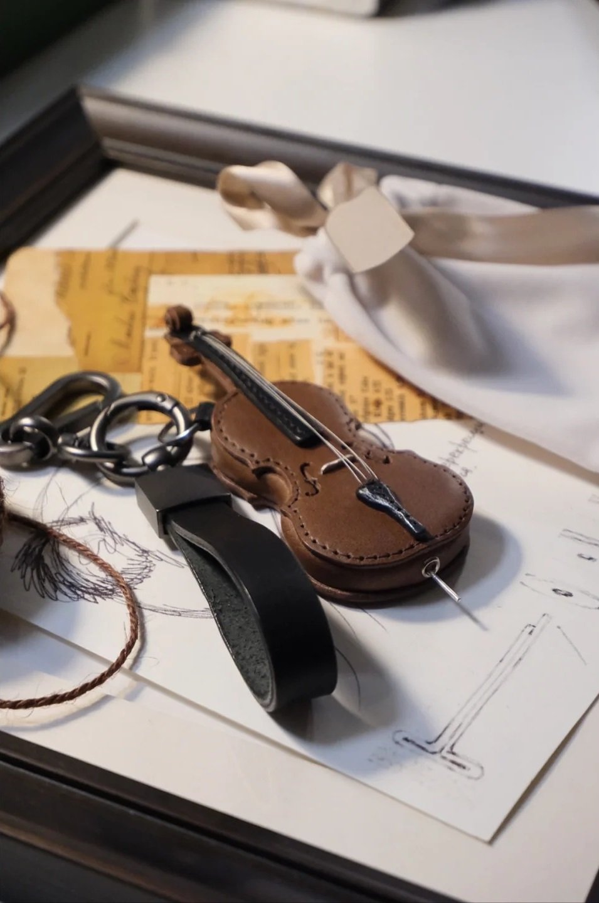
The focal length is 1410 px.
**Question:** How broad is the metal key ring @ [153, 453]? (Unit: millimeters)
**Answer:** 27 mm

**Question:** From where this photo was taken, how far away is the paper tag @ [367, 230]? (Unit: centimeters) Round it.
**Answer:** 39 cm

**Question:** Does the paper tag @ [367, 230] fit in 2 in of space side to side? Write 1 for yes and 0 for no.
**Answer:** 1

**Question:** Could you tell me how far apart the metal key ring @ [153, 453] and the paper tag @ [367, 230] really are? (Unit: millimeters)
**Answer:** 90 mm

